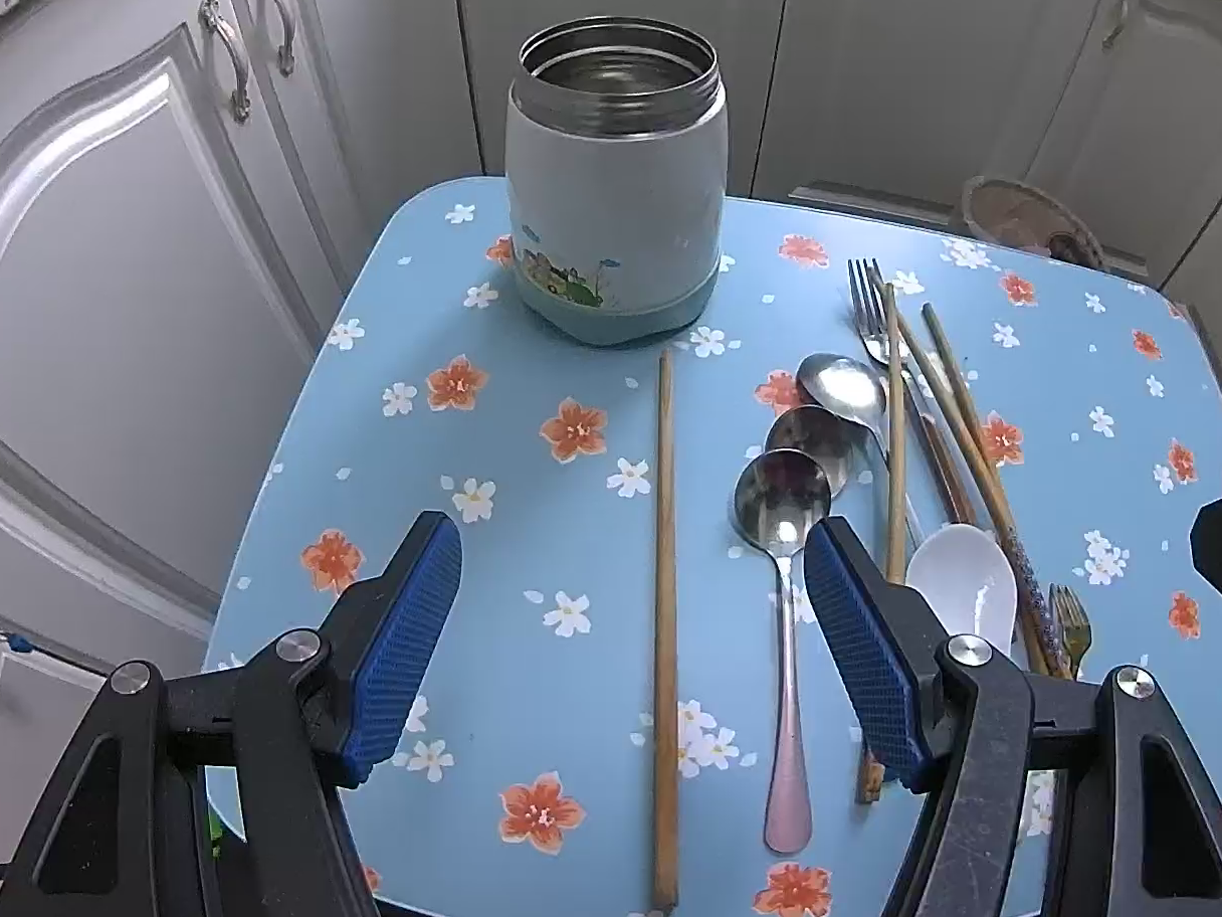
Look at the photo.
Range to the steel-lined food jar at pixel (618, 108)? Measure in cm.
20.8
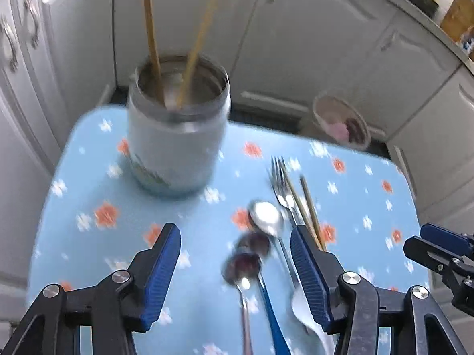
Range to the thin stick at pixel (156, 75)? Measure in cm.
20.4
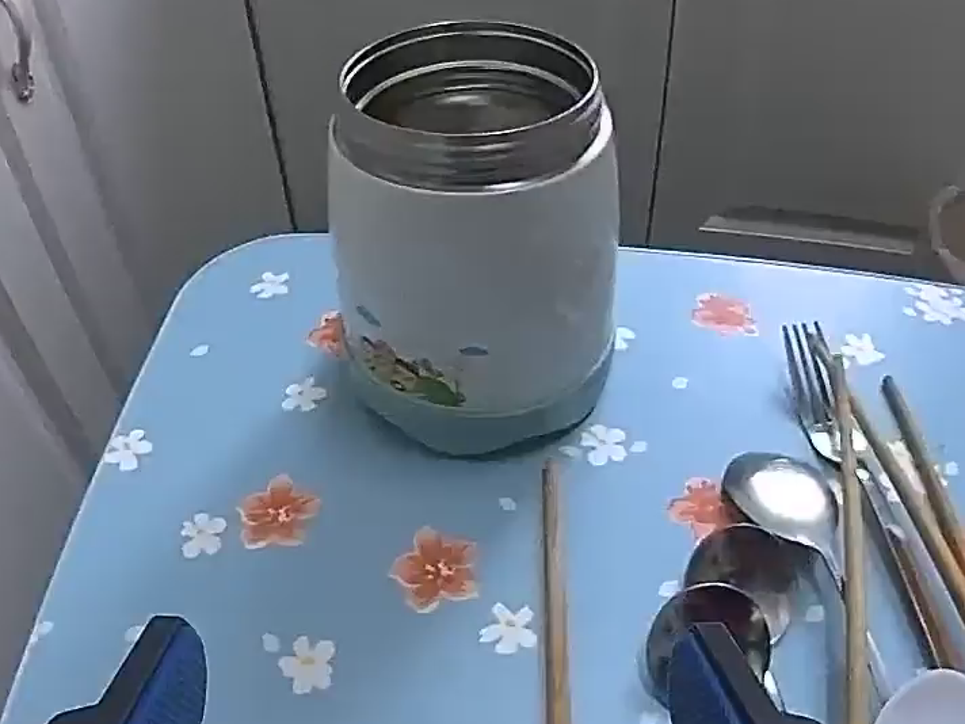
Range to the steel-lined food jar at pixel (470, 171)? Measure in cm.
22.4
